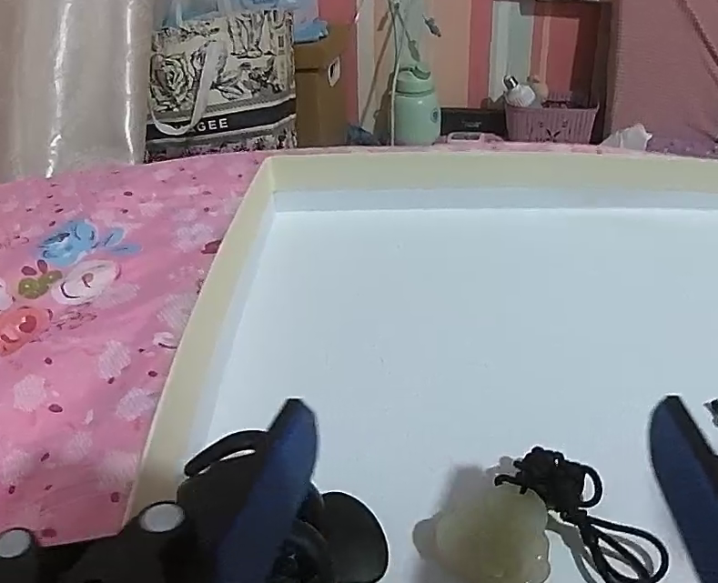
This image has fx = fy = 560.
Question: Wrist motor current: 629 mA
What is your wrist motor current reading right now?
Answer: My wrist motor current reads 629 mA.

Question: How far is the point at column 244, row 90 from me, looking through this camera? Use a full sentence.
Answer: The point at column 244, row 90 is at a depth of 766 millimetres.

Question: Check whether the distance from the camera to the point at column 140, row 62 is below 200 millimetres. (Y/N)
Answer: N

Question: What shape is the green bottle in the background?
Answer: Roughly cylindrical

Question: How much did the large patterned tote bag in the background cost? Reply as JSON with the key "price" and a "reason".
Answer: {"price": null, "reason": "I can't tell what the bag cost from a photo"}

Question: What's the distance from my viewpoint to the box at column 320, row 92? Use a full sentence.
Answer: Judging by eye, the box at column 320, row 92 is 946 millimetres from the camera.

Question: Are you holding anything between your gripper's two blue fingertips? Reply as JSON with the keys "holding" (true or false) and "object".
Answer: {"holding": false, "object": null}

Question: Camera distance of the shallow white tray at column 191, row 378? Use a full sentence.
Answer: The distance between the lens and the shallow white tray at column 191, row 378 is 187 millimetres.

